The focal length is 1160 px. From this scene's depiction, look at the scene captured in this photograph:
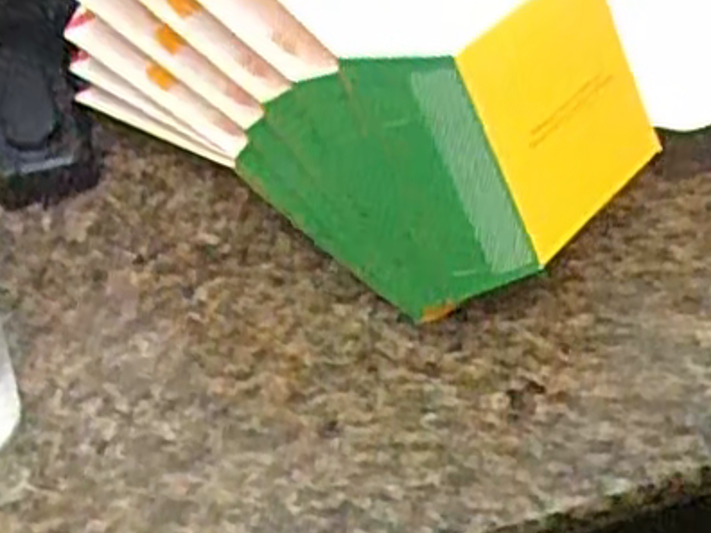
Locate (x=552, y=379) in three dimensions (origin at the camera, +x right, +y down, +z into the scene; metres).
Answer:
(0.081, 0.047, 0.474)

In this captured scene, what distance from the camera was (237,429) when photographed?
459mm

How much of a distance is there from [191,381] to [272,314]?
4.9cm

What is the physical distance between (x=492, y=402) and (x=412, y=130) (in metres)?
0.117

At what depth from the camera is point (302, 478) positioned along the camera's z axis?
0.443 metres

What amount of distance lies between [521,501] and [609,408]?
0.059 m

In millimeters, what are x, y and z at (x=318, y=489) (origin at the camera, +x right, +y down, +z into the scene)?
(-14, 85, 440)

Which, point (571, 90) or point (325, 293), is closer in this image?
point (571, 90)

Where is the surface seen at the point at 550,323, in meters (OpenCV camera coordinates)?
(0.084, 0.025, 0.499)

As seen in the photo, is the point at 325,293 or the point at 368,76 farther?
the point at 325,293

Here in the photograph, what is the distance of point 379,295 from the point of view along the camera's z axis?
0.503m

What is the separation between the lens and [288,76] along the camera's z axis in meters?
0.461

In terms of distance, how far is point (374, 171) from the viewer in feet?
1.506

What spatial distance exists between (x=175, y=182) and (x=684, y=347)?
25.0 centimetres

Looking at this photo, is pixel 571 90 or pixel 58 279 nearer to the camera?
pixel 571 90

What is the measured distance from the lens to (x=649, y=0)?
1.058m

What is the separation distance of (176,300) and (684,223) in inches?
9.37

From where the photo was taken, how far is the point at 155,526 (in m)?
0.430

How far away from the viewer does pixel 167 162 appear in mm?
570

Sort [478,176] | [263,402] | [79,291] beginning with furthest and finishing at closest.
[79,291] > [263,402] > [478,176]

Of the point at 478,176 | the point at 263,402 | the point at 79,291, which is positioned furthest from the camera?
the point at 79,291

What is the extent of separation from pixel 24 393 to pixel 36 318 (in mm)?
47

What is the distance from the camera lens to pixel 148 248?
537 millimetres
